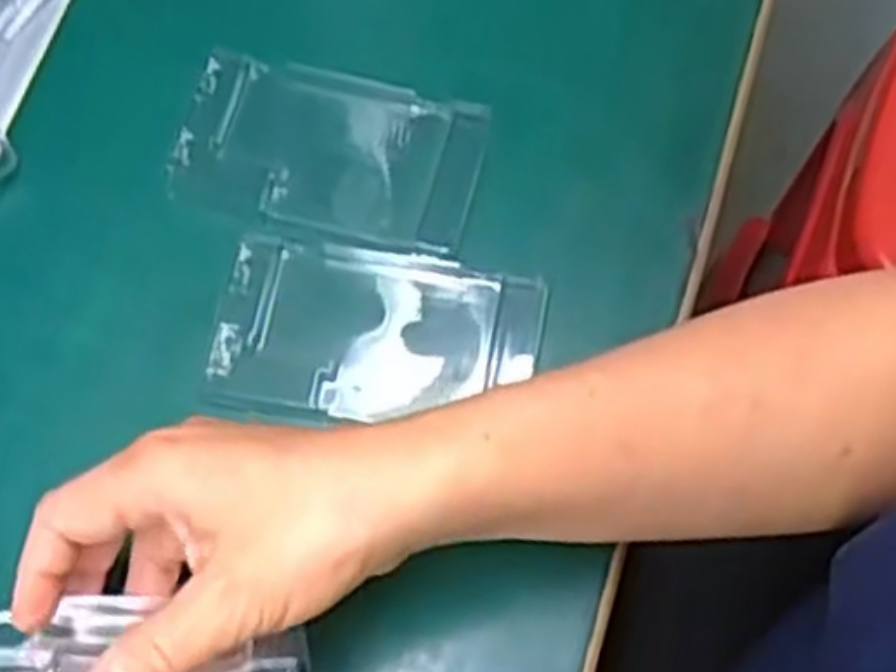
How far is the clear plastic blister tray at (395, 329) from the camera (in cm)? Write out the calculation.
Edge pixels: (215, 320), (536, 366)
Physical size ≈ 13.0 cm
Size in pixels = √((536 − 215)² + (366 − 320)²) = 324 px
Focal length ≈ 1200 px
Distance = focal length × physical size ÷ size in pixels = 1200 × 13.0 ÷ 324 = 48.1 cm
